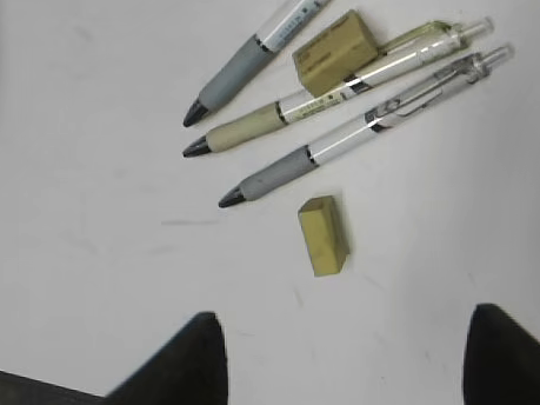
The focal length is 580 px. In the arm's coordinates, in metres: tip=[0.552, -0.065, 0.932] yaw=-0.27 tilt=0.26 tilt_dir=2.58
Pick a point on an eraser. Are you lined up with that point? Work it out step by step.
Eraser: pixel (324, 237)
Going straight down, the gripper lands at: (424, 176)
Gap right in the picture ~ -0.041 m
Gap up in the picture ~ -0.025 m
Picture right, in the arm's axes = (cos(yaw), sin(yaw)) = (cos(-0.27), sin(-0.27)) = (0.964, -0.267)
Picture up, in the arm's axes = (-sin(yaw), cos(yaw)) = (0.267, 0.964)
Move = gap right * picture right + gap up * picture up = -0.041 * (0.964, -0.267) + (-0.025) * (0.267, 0.964) = (-0.046, -0.013) m
New position = tip + move = (0.552, -0.065) + (-0.046, -0.013) = (0.506, -0.078) m
Length of the move = sqrt((-0.046)**2 + (-0.013)**2) = 0.048 m
Lined up (within 0.02 m)? 0.048 >= 0.02, so no
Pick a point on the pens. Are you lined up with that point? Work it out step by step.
Pens: pixel (326, 150)
Going straight down, the gripper lands at: (424, 176)
Gap right in the picture ~ -0.043 m
Gap up in the picture ~ 0.011 m
Picture right, in the arm's axes = (cos(yaw), sin(yaw)) = (cos(-0.27), sin(-0.27)) = (0.964, -0.267)
Picture up, in the arm's axes = (-sin(yaw), cos(yaw)) = (0.267, 0.964)
Move = gap right * picture right + gap up * picture up = -0.043 * (0.964, -0.267) + 0.011 * (0.267, 0.964) = (-0.039, 0.022) m
New position = tip + move = (0.552, -0.065) + (-0.039, 0.022) = (0.513, -0.043) m
Length of the move = sqrt((-0.039)**2 + 0.022**2) = 0.045 m
Lined up (within 0.02 m)? 0.045 >= 0.02, so no
